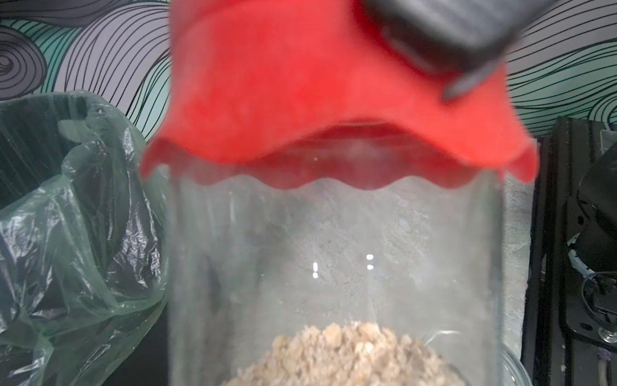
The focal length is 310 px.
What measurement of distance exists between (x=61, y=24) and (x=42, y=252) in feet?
1.80

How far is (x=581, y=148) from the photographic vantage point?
459 mm

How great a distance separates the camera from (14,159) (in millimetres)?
286

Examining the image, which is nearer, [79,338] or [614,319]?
[79,338]

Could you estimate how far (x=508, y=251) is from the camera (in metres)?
0.37

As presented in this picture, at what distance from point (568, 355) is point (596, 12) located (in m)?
0.46

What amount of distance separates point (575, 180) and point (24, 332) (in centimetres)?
57.9

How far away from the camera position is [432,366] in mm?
148

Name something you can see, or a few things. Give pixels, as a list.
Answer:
- clear jar (333, 246)

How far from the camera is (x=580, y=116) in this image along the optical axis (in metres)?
0.52

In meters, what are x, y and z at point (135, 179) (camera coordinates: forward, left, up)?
(0.204, 0.108, 0.008)

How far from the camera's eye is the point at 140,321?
0.20 m

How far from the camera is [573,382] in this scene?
0.852 ft

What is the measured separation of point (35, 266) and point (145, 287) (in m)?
0.06

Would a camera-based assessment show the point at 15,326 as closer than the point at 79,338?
Yes

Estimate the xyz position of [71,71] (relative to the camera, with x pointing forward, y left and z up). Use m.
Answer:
(0.559, 0.397, 0.192)

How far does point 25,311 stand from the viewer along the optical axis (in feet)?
0.46

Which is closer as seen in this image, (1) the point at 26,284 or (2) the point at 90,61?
(1) the point at 26,284
